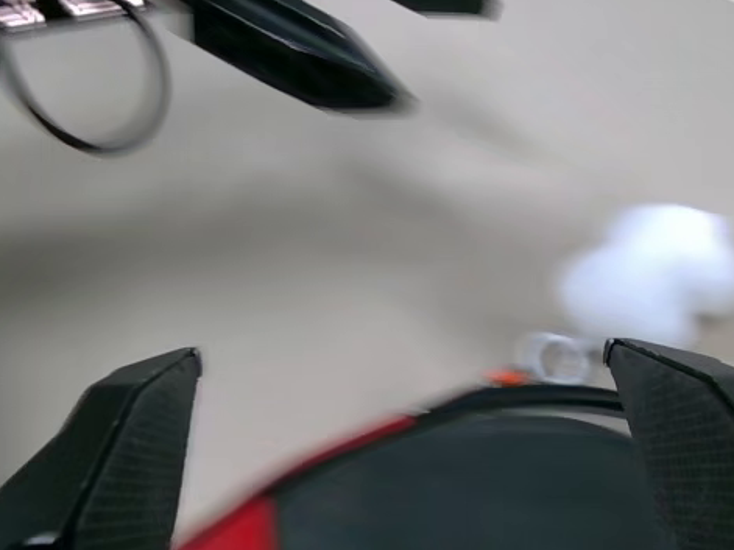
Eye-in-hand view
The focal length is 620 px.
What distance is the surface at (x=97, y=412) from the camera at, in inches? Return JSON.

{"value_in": 2.8}

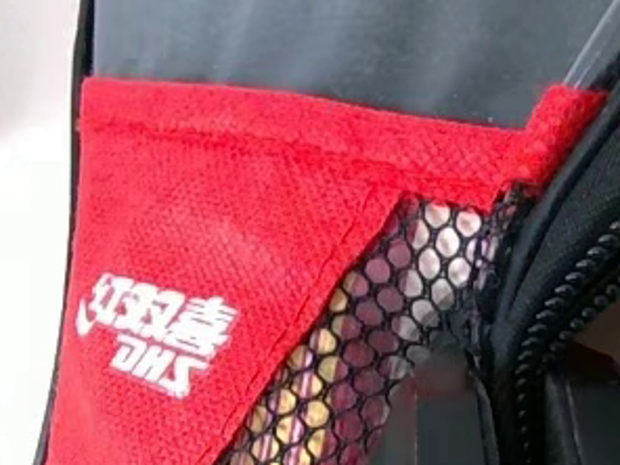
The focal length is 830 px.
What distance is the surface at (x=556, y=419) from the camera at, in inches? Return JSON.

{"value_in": 2.8}

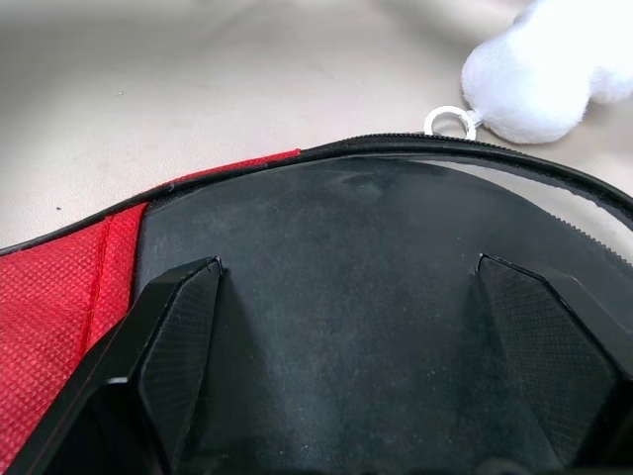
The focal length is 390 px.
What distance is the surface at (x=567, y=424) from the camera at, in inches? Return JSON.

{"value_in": 2.7}

